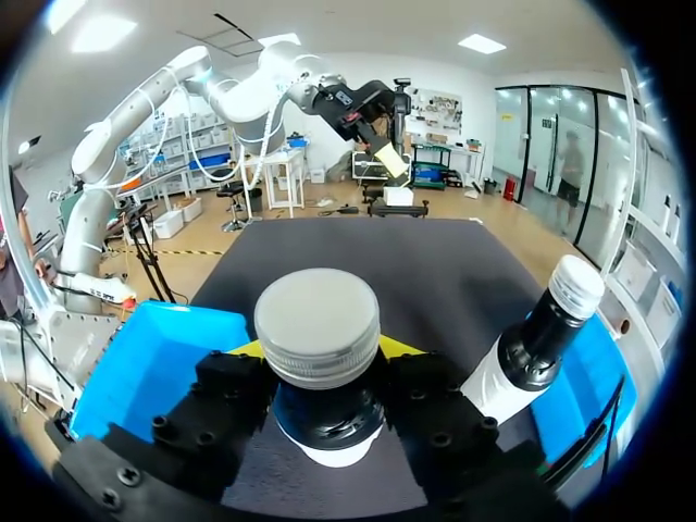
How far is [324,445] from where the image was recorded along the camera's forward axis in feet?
0.27

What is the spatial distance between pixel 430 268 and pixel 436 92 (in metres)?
4.37

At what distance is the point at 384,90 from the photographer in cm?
27.0

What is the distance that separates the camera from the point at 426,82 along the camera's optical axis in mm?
3040

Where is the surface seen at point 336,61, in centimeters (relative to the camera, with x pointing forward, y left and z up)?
(292.8, -1.7, 333.8)

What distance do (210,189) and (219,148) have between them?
0.82m

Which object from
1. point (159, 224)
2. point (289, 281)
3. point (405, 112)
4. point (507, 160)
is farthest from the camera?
point (507, 160)

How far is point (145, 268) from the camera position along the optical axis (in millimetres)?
1045

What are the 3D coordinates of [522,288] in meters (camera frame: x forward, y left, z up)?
(0.338, -0.367, -0.067)

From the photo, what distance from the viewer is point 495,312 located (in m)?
0.30

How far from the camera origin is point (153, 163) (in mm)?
2078

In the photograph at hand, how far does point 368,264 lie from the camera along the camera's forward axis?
1.412ft

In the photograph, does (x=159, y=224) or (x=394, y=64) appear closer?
(x=159, y=224)

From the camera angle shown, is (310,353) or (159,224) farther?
(159,224)

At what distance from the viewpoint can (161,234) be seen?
215.3cm

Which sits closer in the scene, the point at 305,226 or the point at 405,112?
the point at 305,226

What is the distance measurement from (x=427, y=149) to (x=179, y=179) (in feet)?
15.23

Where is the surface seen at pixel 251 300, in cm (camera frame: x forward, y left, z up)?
(34.5, 13.3, -7.3)

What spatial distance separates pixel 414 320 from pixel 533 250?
8.392 feet

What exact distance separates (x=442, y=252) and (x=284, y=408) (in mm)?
459

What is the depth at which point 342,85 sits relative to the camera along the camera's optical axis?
11.21 inches

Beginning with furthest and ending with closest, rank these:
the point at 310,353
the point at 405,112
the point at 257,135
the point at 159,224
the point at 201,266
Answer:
the point at 159,224 > the point at 405,112 > the point at 201,266 > the point at 257,135 > the point at 310,353

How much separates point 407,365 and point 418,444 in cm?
3.4
